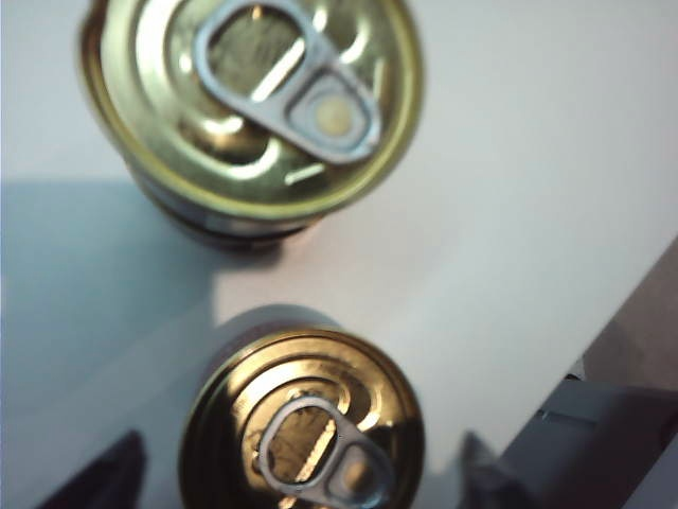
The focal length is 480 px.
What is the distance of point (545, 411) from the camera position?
459 mm

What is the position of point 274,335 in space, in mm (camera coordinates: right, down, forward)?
(-16, 18, 106)

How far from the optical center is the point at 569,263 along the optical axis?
0.172 meters

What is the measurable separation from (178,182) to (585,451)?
1.345 feet

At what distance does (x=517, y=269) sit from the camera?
166mm

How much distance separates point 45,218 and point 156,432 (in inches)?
2.54

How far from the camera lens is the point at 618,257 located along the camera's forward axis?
17.7 cm

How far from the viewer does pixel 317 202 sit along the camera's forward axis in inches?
3.03

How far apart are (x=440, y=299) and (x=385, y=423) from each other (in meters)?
0.057

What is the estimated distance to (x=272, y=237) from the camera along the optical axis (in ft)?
0.413

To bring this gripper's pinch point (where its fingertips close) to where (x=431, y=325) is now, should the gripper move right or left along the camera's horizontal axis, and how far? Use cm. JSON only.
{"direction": "right", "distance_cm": 3.6}

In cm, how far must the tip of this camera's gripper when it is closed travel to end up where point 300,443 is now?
1.2

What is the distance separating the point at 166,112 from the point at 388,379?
2.87 inches

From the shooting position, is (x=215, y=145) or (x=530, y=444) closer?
(x=215, y=145)

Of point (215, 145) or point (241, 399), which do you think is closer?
point (215, 145)

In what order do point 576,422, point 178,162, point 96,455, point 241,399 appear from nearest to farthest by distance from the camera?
point 178,162 < point 241,399 < point 96,455 < point 576,422

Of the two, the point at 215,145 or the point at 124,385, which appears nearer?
the point at 215,145

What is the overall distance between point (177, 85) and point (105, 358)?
0.288 feet

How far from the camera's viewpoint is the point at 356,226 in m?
0.151

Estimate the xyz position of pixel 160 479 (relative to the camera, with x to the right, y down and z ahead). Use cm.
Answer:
(-5.1, 6.1, 13.1)

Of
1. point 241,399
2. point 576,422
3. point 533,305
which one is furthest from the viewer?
point 576,422

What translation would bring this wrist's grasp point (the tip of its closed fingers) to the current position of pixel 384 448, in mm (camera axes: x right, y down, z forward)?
(17, 6, 15)

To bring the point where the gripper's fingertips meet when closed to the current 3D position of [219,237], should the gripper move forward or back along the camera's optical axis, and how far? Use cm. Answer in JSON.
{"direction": "forward", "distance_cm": 2.7}

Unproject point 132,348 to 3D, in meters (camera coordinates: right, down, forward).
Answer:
(-0.059, 0.025, 0.132)

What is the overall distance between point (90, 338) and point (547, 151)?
6.23 inches

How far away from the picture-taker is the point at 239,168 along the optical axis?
0.244 ft

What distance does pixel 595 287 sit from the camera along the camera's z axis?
0.570ft
